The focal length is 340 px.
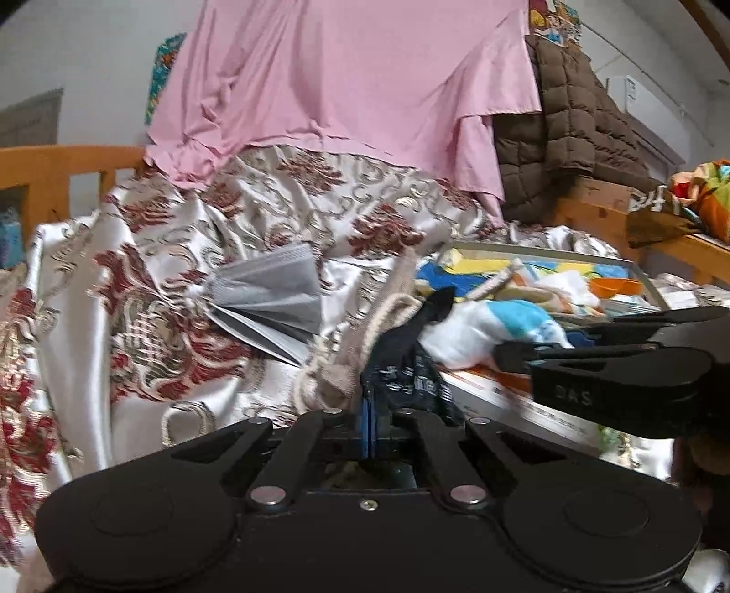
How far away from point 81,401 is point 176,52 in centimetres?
131.2

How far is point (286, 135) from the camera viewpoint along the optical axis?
841 millimetres

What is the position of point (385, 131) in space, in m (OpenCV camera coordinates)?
(0.052, -0.605, 1.011)

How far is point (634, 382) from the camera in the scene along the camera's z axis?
86 millimetres

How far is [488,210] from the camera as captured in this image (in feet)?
2.725

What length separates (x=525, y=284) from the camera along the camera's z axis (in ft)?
1.275

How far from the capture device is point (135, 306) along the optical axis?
194 millimetres

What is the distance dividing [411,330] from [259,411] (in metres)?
0.098

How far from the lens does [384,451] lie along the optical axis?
0.337 feet

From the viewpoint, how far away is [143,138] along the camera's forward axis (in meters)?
0.916

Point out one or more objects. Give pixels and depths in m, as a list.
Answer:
- black cloth (411, 379): 0.177 m

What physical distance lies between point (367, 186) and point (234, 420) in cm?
65.9

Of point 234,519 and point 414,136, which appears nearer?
point 234,519

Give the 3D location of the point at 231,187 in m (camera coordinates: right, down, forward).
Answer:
(-0.272, -0.250, 0.598)

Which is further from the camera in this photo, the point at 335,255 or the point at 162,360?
the point at 335,255

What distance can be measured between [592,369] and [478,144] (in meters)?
0.879

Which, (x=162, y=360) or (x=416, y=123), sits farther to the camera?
(x=416, y=123)

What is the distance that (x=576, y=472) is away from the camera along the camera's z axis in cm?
6.0
